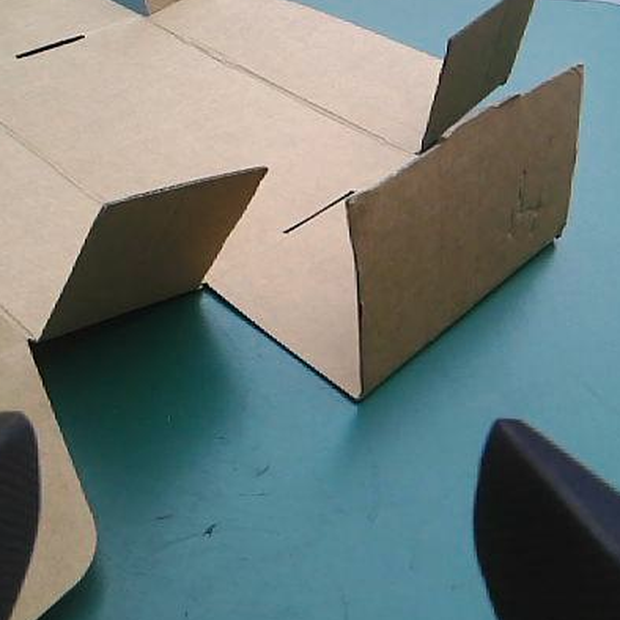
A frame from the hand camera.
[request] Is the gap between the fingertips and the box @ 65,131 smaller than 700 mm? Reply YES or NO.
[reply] YES.
